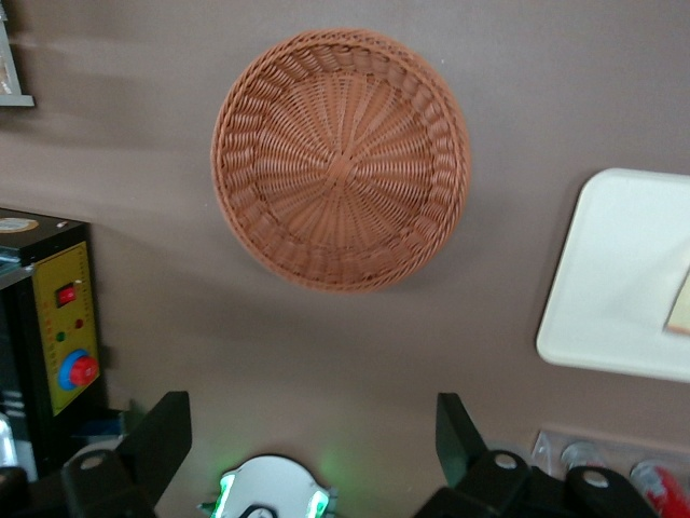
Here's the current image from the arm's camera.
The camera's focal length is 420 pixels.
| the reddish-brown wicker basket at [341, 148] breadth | 0.289 m |
